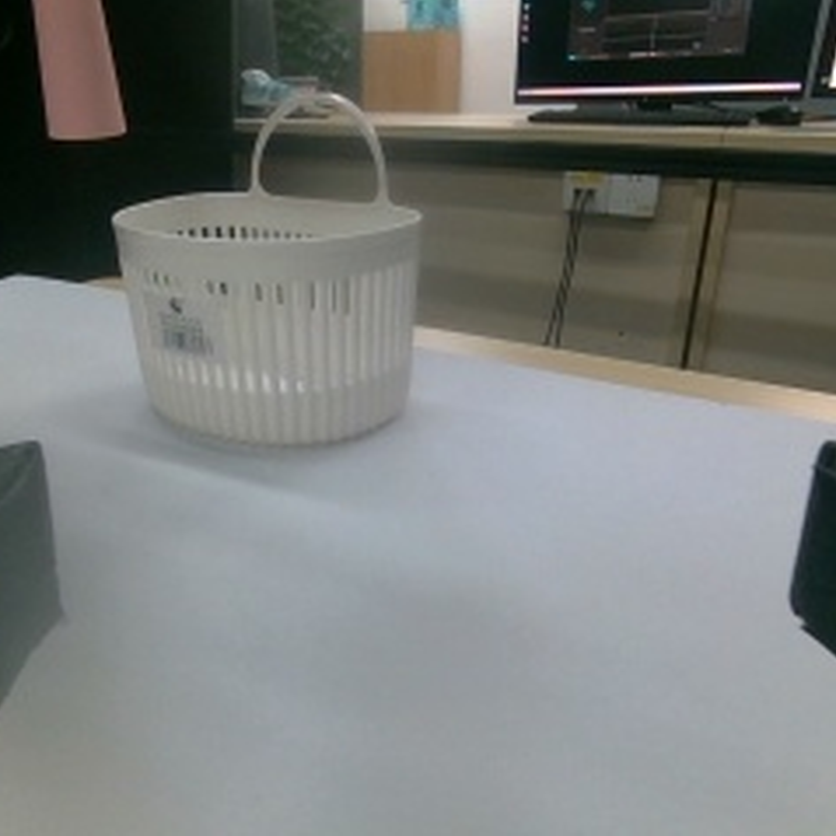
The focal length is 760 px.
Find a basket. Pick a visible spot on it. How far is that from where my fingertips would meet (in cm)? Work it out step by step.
Where the fingertips would meet: pixel (412, 459), depth ≈ 11.2 cm
Basket: pixel (271, 323), depth ≈ 33.3 cm
Forward = object depth - fingertip depth = 33.3 - 11.2 = 22.1 cm
Right of the fingertips ≈ -4.4 cm
Down from the fingertips ≈ -4.6 cm
Distance = √(forward² + right² + down²) = √(22.1² + (-4.4)² + (-4.6)²) = 23.0 cm
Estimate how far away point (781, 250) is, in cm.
133.7
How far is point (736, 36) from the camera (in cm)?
151.9
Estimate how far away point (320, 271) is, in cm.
32.7
